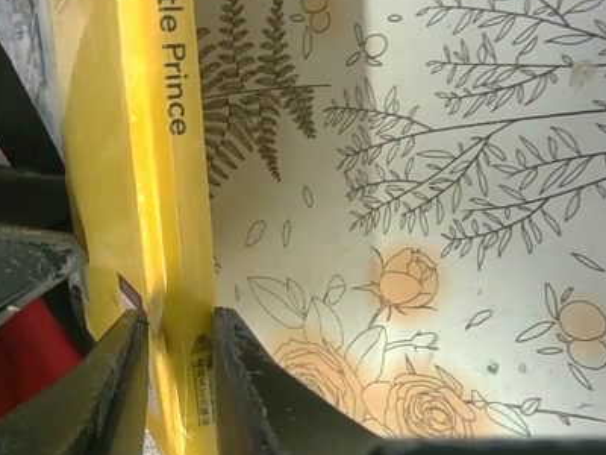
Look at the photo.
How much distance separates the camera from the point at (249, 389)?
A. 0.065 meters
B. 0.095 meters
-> B
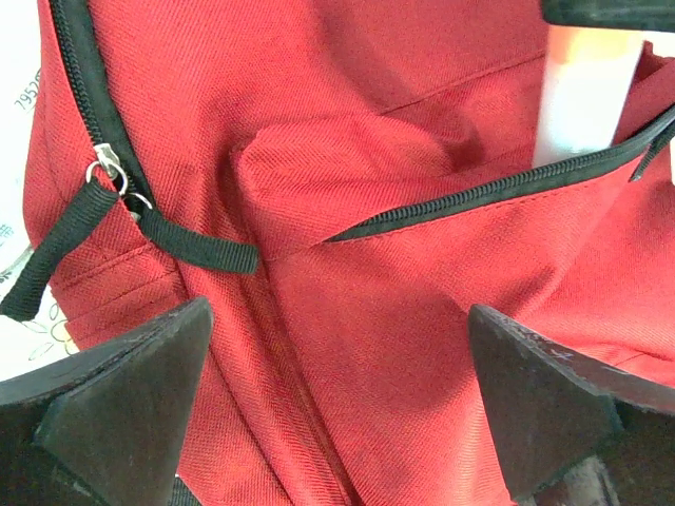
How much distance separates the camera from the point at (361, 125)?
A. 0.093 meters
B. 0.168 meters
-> B
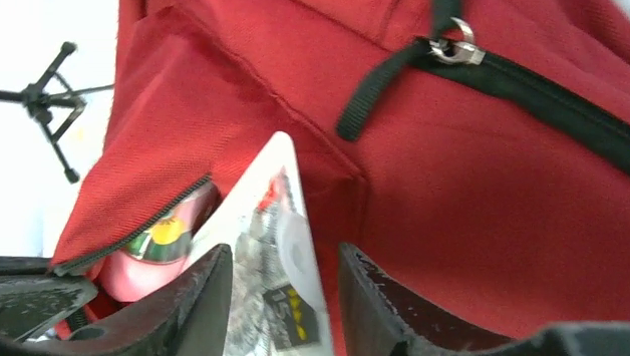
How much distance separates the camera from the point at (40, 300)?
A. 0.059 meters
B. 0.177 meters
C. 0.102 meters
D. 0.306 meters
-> B
